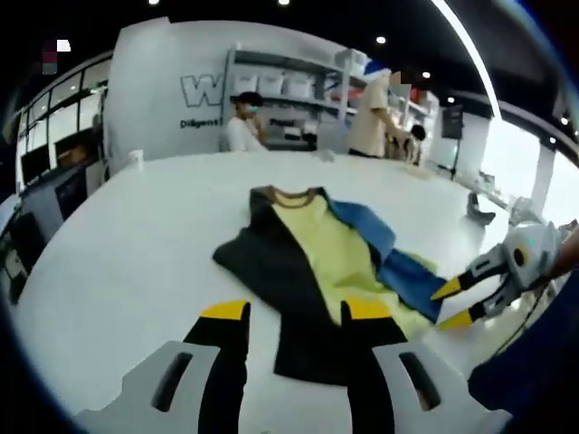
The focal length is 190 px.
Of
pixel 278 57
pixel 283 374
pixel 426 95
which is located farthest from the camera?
pixel 426 95

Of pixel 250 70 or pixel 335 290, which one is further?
pixel 250 70

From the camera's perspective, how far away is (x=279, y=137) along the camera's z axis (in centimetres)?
259.8

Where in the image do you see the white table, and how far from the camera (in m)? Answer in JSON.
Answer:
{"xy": [136, 236], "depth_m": 0.271}

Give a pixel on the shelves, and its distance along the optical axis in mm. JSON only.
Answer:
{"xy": [290, 91], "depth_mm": 1977}

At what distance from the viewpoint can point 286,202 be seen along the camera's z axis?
443 millimetres

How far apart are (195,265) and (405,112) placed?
3857mm

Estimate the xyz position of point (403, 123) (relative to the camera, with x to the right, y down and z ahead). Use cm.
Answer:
(202.2, -171.8, 281.3)

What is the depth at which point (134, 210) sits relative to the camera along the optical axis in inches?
13.85

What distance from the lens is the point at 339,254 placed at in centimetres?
29.3

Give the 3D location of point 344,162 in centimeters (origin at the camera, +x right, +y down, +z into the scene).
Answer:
(29.6, -32.1, 107.7)

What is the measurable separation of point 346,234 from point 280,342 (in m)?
0.224

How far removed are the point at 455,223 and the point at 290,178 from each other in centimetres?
59.8

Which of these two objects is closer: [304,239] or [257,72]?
[304,239]

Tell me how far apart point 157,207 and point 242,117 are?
1400 mm

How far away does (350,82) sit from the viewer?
2406 millimetres

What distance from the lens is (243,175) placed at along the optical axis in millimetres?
630

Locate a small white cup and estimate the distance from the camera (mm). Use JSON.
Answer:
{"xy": [136, 159], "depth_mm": 668}

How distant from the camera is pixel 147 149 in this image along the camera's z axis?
1.901 metres

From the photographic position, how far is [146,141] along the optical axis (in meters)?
1.848
